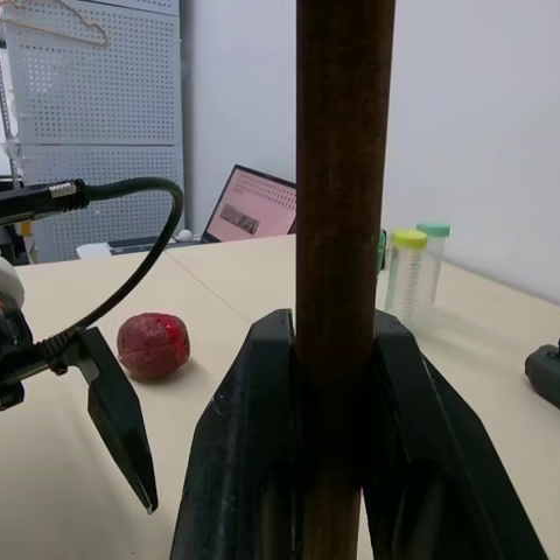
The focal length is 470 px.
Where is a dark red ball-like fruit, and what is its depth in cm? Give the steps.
Location: (152, 338)
Edge pixels: (147, 312), (158, 378)
Apparent span = √((158 - 147)² + (378 - 312)²) = 67 px
Actual span ≈ 5.3 cm
Distance from the camera = focal length · actual span / apparent span = 470 · 5.3 / 67 = 37.2 cm
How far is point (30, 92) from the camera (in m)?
1.25
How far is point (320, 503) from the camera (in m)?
0.08
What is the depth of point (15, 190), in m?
0.15
